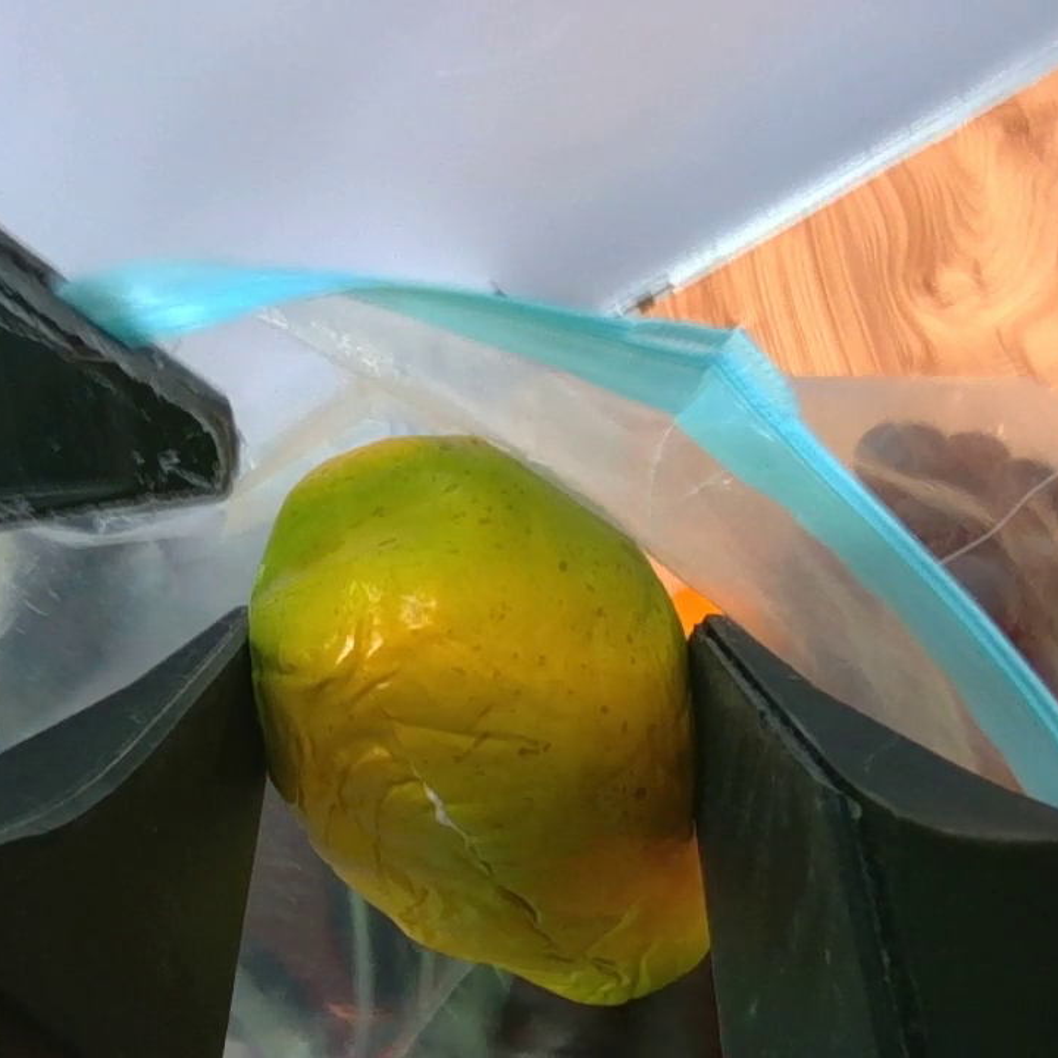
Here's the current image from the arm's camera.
To fit around the mango, the fingers should spread 5.7 cm.
